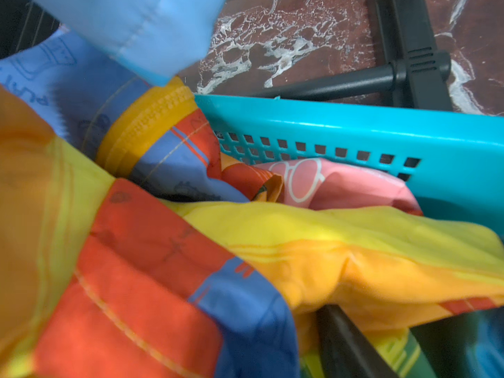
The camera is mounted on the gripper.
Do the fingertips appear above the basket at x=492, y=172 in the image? No
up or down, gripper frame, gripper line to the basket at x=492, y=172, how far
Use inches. 1.8 in up
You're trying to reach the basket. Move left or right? Right
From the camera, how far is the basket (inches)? Approx. 3.8 in
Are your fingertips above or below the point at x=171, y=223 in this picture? Below
